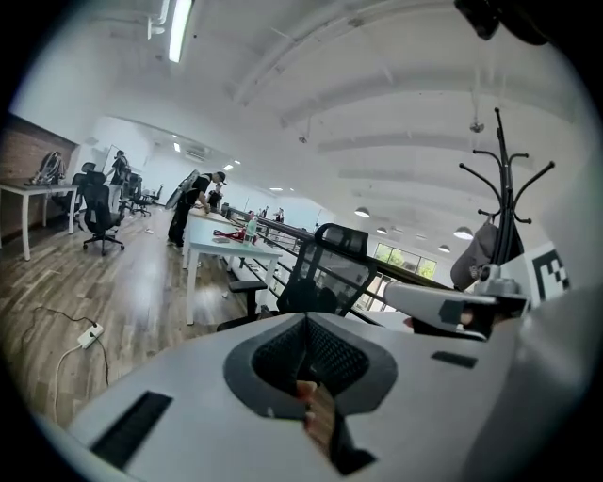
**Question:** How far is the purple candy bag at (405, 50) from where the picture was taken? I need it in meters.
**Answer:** Purple candy bag not found.

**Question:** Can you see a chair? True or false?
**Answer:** True.

